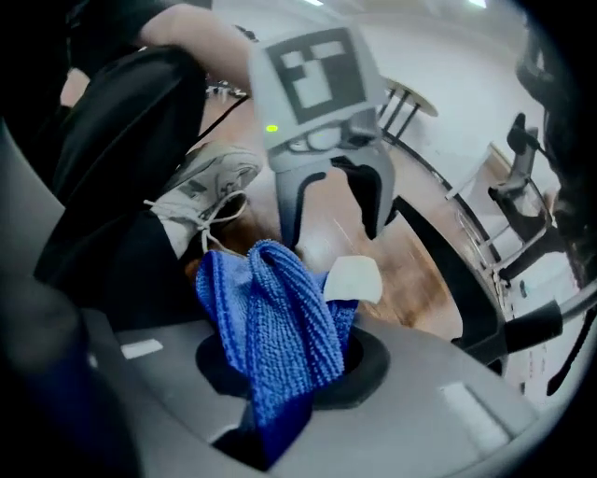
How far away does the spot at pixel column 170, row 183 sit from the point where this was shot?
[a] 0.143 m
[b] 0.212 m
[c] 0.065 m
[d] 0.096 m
a
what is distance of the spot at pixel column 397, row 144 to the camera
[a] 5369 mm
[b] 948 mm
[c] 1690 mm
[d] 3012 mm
c
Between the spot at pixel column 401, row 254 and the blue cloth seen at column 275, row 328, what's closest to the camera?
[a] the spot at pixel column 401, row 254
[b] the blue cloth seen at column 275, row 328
b
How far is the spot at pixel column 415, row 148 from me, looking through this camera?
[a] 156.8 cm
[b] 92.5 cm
a
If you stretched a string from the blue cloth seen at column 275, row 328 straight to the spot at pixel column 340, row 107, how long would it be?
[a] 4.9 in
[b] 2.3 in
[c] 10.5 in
a
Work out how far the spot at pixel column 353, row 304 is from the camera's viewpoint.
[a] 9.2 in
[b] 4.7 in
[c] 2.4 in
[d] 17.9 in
c
